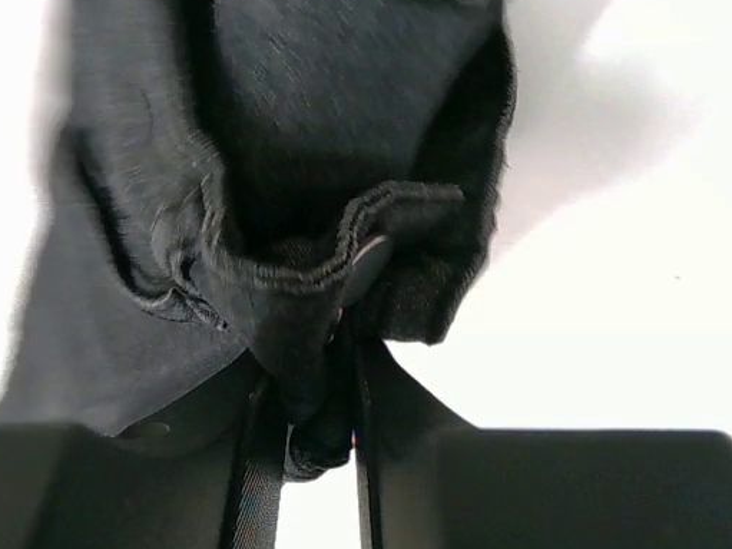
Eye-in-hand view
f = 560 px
**Question:** Between the trousers at pixel (318, 96) and point (302, 347), which is further from where the shot was taken? Tell me briefly.
**Answer:** The trousers at pixel (318, 96), by depth.

**Question:** How far back from point (381, 416) is point (659, 344) along the optical axis? I need it in centimetres. No need to be exact. Tell me briefly.
**Answer:** Point (659, 344) sits 15 cm further back.

**Question:** distance camera point (555, 326)
I need it in centimetres. No need to be exact. Tell me briefly.
**Answer:** Point (555, 326) sits about 24 cm away.

**Question:** How distant is point (381, 416) from the trousers at pixel (318, 96)? I need it in centimetres. No need to be exact. Tell me briefly.
**Answer:** They're about 8 cm apart.

